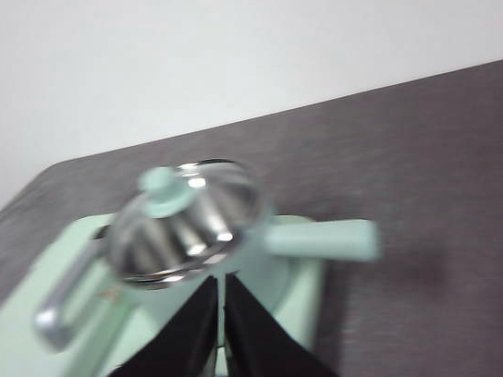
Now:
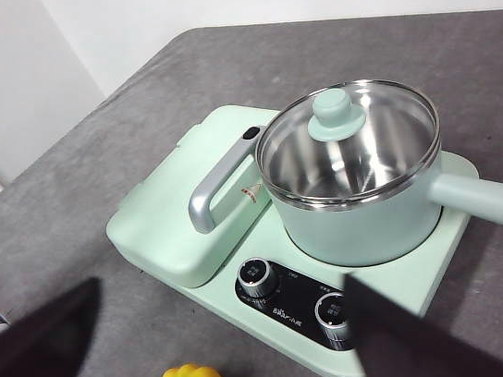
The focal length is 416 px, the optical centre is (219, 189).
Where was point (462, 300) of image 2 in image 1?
[337, 353]
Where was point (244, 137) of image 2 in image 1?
[95, 237]
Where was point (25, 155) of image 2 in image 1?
out of view
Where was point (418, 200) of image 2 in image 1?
[262, 255]
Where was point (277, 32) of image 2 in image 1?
[138, 152]
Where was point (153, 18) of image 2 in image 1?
[14, 159]
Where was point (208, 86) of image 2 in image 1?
[74, 209]
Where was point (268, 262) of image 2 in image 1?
hidden
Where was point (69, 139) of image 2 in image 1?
out of view
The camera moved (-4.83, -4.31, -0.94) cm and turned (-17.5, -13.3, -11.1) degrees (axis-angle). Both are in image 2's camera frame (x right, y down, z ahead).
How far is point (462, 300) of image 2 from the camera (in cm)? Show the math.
Same point in image 1: (337, 353)
Lens distortion: small
Corrected for the turn = (337, 353) rotated by (17.5, 13.3, 11.1) degrees = (413, 255)
Disparity in x = 413 - 462 = -49 px
Pixels from centre = 413 - 219 = 194 px
Depth = (focal length * move right - pixels from centre * move ahead) / disparity = (416 * (-4.83) - 194 * (-0.94)) / (-49) = (-2009.28 - (-182.36)) / (-49) = -1826.92 / (-49) = 37.3 cm
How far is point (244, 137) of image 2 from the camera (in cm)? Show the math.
Same point in image 1: (95, 237)
Lens distortion: small
Corrected for the turn = (95, 237) rotated by (17.5, 13.3, 11.1) degrees = (199, 94)
Disparity in x = 199 - 244 = -45 px
Pixels from centre = 199 - 219 = -20 px
Depth = (focal length * move right - pixels from centre * move ahead) / disparity = (416 * (-4.83) - (-20) * (-0.94)) / (-45) = (-2009.28 - 18.8) / (-45) = -2028.08 / (-45) = 45.1 cm
